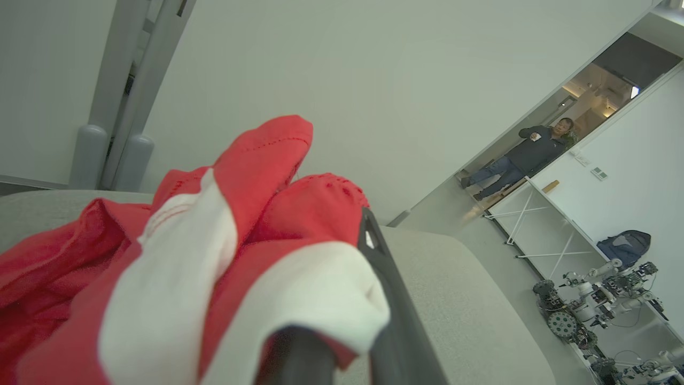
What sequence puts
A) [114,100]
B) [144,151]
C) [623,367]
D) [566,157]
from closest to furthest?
[114,100]
[144,151]
[623,367]
[566,157]

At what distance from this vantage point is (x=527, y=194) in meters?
3.195

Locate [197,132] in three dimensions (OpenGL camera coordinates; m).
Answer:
(-0.296, 0.161, -0.527)

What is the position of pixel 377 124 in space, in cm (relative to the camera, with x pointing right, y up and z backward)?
(8.8, 23.0, -68.5)

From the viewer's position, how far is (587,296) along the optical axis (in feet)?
6.926

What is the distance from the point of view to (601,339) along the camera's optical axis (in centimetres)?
203.9

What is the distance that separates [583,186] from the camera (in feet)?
8.740

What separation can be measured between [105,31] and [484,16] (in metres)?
0.688

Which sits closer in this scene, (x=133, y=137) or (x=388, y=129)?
(x=133, y=137)

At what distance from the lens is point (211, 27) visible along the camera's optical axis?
402 millimetres

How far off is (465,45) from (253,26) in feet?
1.513

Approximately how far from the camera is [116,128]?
0.454 metres

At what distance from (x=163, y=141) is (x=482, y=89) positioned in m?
0.791

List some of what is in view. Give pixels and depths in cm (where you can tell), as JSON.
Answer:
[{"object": "seat", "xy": [454, 299], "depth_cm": 56.5}, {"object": "person", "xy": [526, 155]}, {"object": "clothing", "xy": [240, 256]}]

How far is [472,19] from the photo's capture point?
0.539m

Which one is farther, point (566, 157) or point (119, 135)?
point (566, 157)

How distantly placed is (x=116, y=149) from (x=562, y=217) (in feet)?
12.183

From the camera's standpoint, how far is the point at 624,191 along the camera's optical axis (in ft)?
7.879
